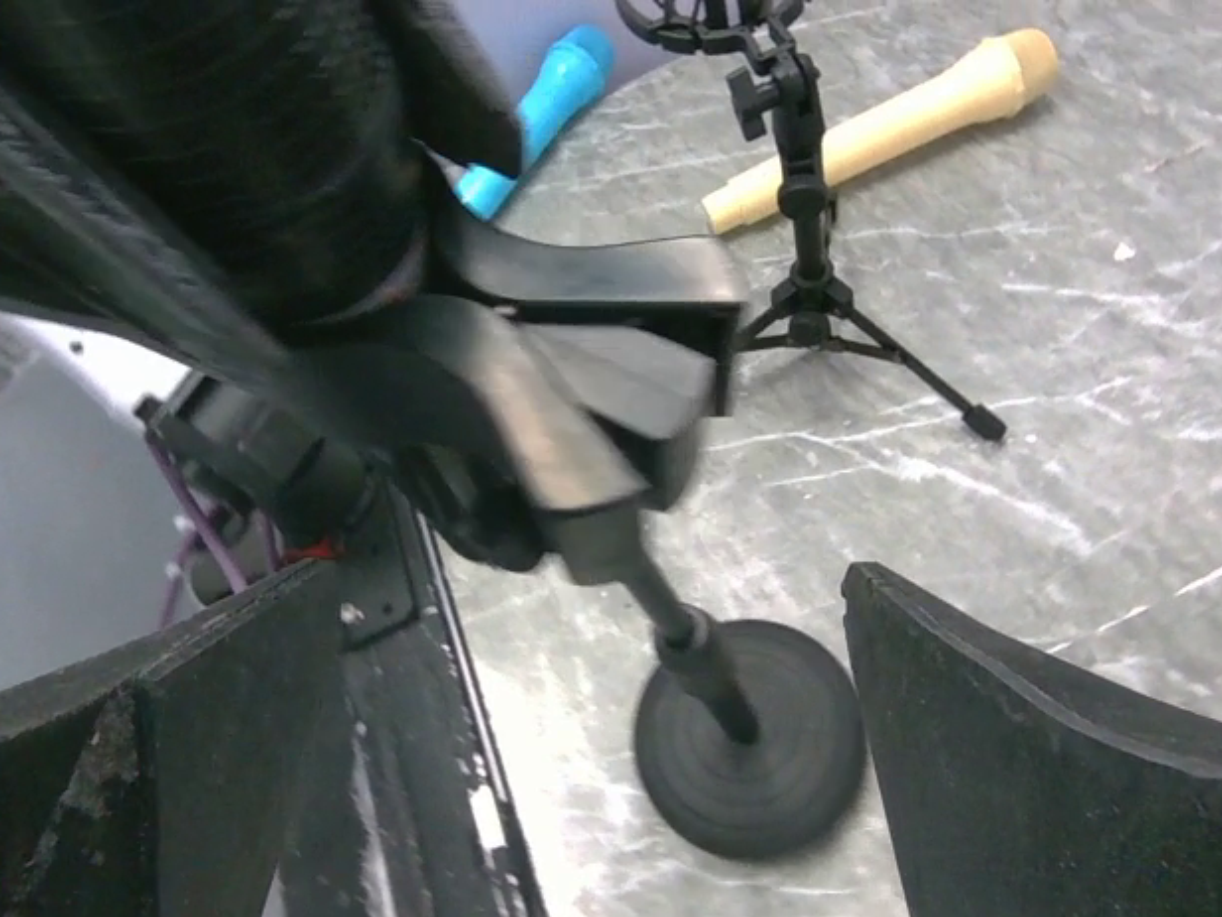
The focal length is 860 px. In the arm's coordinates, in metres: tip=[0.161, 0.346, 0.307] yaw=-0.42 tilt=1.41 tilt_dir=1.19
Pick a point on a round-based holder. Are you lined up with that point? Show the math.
Round-based holder: pixel (754, 802)
Spot straight below the gripper: (587, 580)
Offset right in the image ≈ -0.005 m (as if seen from straight overhead; perspective puts the point's pixel right of the landing spot)
Offset up in the image ≈ 0.010 m (as if seen from straight overhead; perspective puts the point's pixel below the landing spot)
Image right, in the arm's axes = (cos(yaw), sin(yaw)) = (cos(-0.42), sin(-0.42)) = (0.913, -0.408)
Image up, in the arm's axes = (-sin(yaw), cos(yaw)) = (0.408, 0.913)
Move = offset right × image right + offset up × image up = -0.005 × (0.913, -0.408) + 0.010 × (0.408, 0.913) = (0.000, 0.011) m
Target = tip + move = (0.161, 0.346) + (0.000, 0.011) = (0.161, 0.357) m
Length of the move = √(0.000² + 0.011²) = 0.011 m
Lined up (within 0.02 m)? 0.011 < 0.02, so yes
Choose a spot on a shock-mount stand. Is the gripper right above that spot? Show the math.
Shock-mount stand: pixel (812, 298)
Spot straight below the gripper: (587, 580)
Offset right in the image ≈ 0.050 m
Offset up in the image ≈ 0.248 m
Image right, in the arm's axes = (cos(yaw), sin(yaw)) = (cos(-0.42), sin(-0.42)) = (0.913, -0.408)
Image up, in the arm's axes = (-sin(yaw), cos(yaw)) = (0.408, 0.913)
Move = offset right × image right + offset up × image up = 0.050 × (0.913, -0.408) + 0.248 × (0.408, 0.913) = (0.147, 0.206) m
Target = tip + move = (0.161, 0.346) + (0.147, 0.206) = (0.308, 0.552) m
Length of the move = √(0.147² + 0.206²) = 0.253 m
Lined up (within 0.02 m)? 0.253 ≥ 0.02, so no
